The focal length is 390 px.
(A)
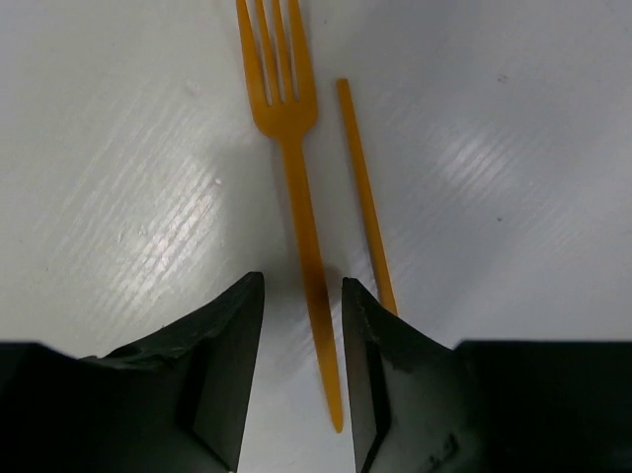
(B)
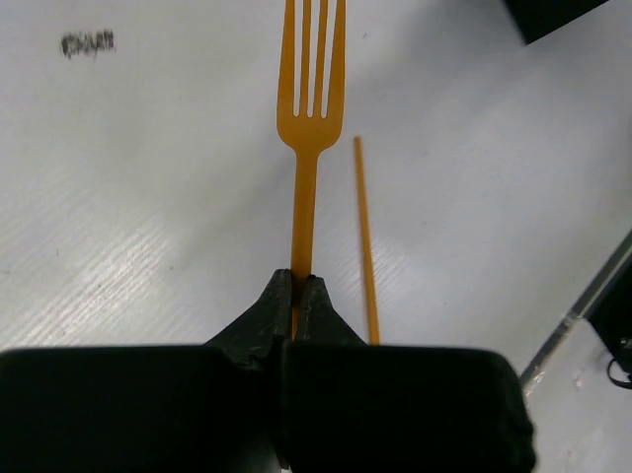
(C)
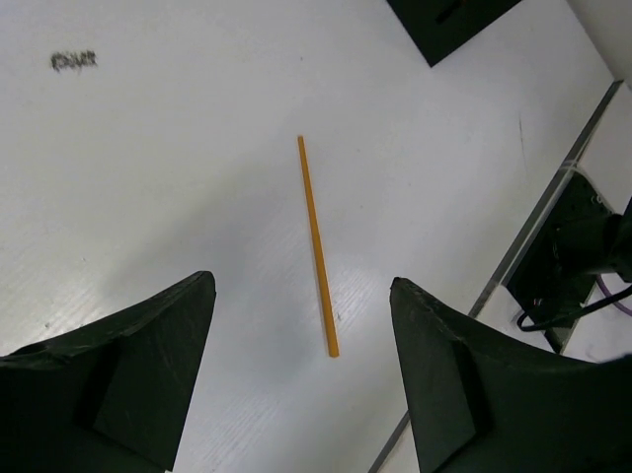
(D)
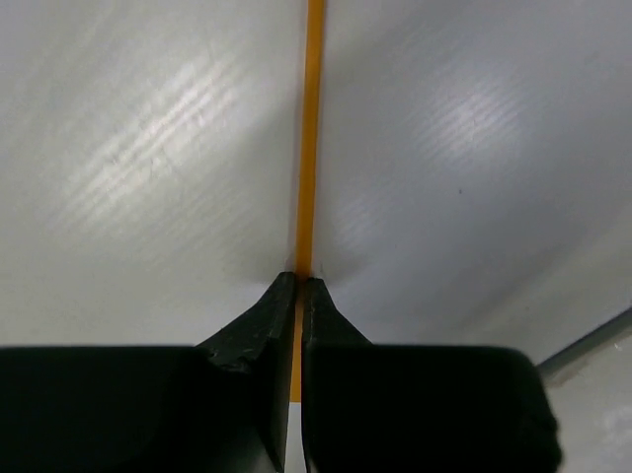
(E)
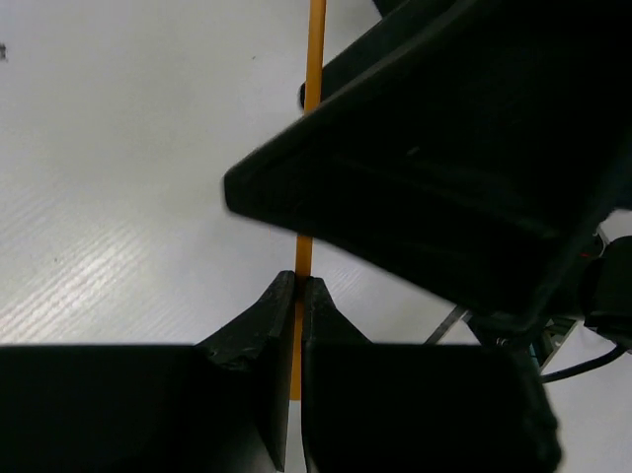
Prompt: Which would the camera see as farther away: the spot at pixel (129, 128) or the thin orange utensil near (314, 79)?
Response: The spot at pixel (129, 128).

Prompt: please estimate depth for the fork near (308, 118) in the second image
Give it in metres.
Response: 0.134 metres.

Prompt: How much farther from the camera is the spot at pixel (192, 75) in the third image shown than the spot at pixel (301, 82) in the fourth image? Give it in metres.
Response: 0.181 metres.

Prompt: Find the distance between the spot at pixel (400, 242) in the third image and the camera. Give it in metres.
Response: 0.363 metres.

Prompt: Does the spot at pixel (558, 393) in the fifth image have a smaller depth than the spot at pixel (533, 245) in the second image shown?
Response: No.

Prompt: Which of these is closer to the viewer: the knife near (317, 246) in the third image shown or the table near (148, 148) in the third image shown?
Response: The table.

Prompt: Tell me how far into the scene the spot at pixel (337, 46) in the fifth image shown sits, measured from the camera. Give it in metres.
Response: 0.329 metres.

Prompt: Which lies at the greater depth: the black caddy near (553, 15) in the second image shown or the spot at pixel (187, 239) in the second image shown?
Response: The black caddy near (553, 15) in the second image shown.

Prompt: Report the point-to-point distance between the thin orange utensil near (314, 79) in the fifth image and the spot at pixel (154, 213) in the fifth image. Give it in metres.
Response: 0.197 metres.

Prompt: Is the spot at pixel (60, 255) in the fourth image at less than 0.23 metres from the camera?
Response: Yes.

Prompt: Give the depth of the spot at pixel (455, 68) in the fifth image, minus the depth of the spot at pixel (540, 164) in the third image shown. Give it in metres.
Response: -0.391 metres.

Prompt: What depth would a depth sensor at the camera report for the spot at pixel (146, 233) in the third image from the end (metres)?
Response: 0.273 metres.

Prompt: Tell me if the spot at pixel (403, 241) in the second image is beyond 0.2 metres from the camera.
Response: Yes.

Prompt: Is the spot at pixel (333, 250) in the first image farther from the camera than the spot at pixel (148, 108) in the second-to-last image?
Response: Yes.

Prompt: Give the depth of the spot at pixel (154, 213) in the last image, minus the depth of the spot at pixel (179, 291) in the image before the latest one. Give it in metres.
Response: 0.131 metres.

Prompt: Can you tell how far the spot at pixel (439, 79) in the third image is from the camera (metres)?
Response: 0.408 metres.

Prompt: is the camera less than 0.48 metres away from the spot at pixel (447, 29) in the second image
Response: Yes.

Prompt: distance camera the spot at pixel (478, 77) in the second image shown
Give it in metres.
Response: 0.305 metres.

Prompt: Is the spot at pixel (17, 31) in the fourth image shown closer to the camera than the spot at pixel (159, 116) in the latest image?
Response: Yes.

